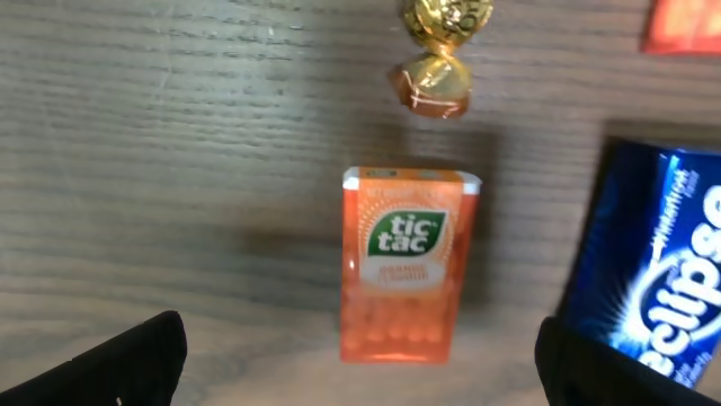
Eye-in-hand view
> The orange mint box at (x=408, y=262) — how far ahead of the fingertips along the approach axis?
about 1.6 centimetres
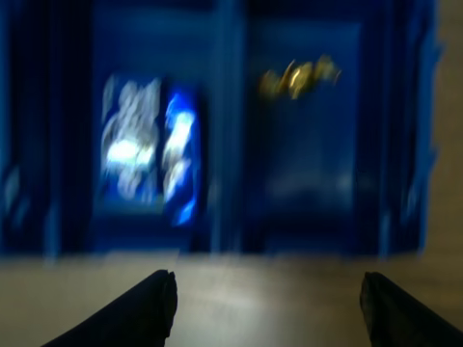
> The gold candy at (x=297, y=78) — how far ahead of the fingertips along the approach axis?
about 14.9 centimetres
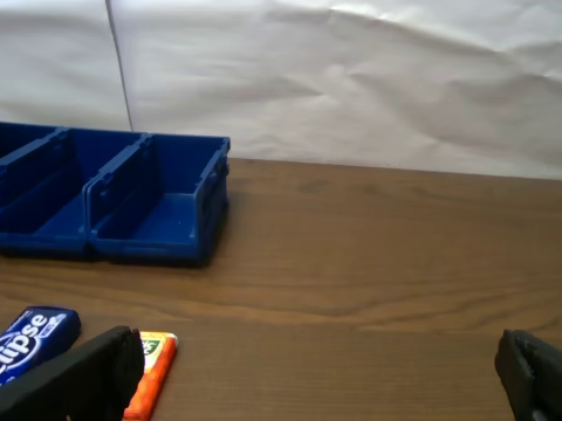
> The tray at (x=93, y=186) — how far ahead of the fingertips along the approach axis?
about 23.8 centimetres
